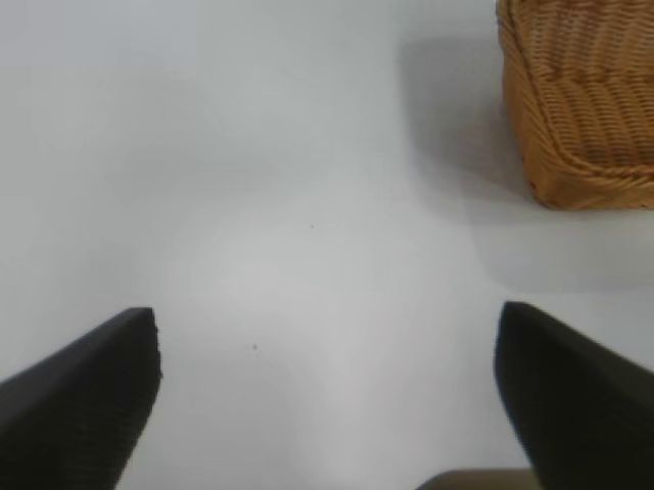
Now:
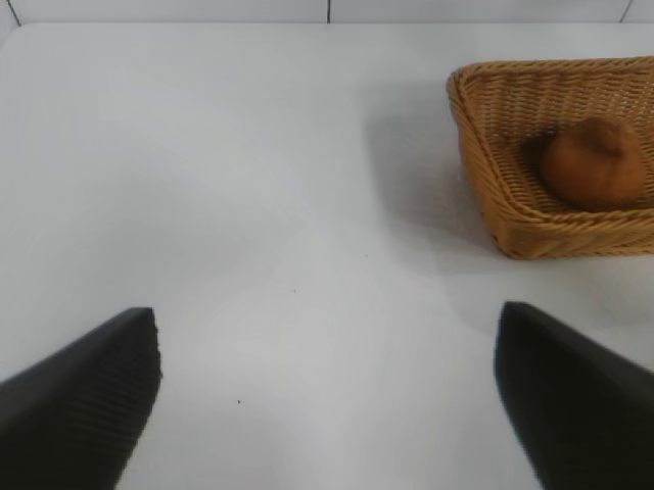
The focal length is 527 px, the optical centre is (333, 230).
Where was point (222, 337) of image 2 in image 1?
[236, 279]
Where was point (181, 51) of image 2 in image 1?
out of view
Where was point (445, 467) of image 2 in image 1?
[460, 426]
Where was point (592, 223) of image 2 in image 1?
[648, 178]
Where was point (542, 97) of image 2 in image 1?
[603, 24]
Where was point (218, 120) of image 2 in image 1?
[236, 37]
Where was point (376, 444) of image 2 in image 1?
[391, 399]
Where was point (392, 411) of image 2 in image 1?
[410, 366]
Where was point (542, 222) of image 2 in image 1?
[591, 175]
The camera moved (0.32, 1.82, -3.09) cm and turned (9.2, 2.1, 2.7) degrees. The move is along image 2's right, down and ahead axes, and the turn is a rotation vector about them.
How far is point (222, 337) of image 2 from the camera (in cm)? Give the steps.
Same point in image 1: (236, 279)
Lens distortion: small
Without the rotation = (236, 279) rotated by (-9.2, -2.1, -2.7) degrees = (217, 372)
Parallax in y = 372 − 337 = 35 px
Pixels from centre = 372 − 230 = 142 px
Depth = (focal length × move down − pixels from centre × move ahead) ÷ parallax = (527 × 1.82 − 142 × (-3.09)) ÷ 35 = (959.14 − (-438.78)) ÷ 35 = 1397.92 ÷ 35 = 39.9 cm
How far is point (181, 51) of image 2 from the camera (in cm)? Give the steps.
Same point in image 1: out of view, so can't triangulate
Depth ≈ 62.9 cm
